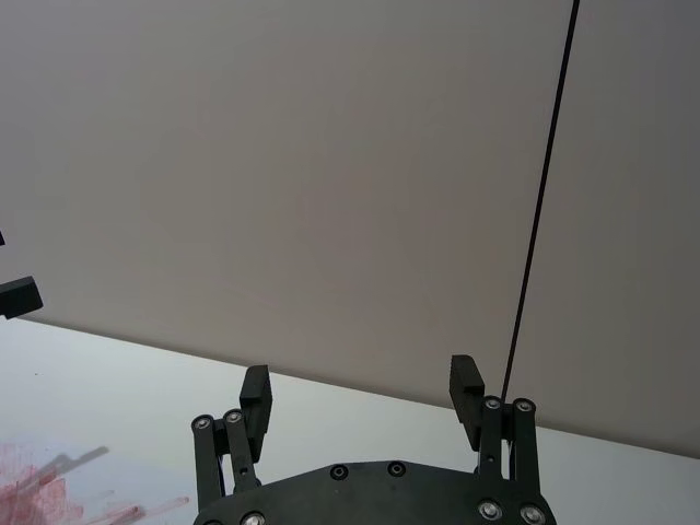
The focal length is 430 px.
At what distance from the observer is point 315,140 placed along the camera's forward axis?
0.39 meters

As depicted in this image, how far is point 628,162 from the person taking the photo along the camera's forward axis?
12.71 inches

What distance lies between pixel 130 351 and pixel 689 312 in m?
0.58

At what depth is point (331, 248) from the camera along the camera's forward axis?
17.01 inches

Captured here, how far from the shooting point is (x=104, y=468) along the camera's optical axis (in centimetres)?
37.9

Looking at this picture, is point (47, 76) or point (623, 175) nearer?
point (623, 175)

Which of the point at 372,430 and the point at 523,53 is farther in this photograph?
the point at 372,430

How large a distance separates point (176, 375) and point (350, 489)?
0.45m

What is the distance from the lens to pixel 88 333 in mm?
604

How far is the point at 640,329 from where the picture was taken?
1.208ft

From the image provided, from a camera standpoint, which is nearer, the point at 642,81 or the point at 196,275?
the point at 642,81

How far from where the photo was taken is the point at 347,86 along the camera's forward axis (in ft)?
1.20

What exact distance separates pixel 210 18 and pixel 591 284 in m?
0.41

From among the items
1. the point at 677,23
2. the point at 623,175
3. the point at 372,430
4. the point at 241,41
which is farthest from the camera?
the point at 372,430

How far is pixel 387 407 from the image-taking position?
1.479 ft

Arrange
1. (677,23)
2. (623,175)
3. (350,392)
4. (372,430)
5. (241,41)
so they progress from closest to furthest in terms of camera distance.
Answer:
1. (677,23)
2. (623,175)
3. (241,41)
4. (372,430)
5. (350,392)

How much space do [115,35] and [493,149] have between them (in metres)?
0.37

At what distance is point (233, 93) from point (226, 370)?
0.30 metres

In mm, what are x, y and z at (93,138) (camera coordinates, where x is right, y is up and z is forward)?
(-281, 138, 472)

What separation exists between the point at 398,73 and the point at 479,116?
7.4 cm

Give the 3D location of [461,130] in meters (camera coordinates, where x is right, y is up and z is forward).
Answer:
(0.092, 0.108, 0.352)

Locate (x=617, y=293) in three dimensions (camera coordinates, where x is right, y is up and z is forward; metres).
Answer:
(0.228, -0.026, 0.362)

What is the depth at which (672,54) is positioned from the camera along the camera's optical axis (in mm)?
291
